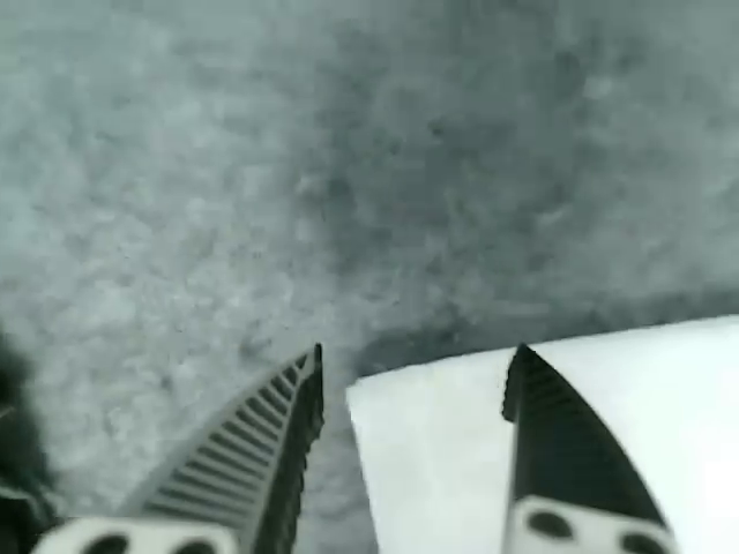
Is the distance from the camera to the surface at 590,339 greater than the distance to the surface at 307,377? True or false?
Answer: true
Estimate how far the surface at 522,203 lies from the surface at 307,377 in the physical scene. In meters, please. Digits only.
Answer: 0.075
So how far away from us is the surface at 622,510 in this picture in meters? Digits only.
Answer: 0.076
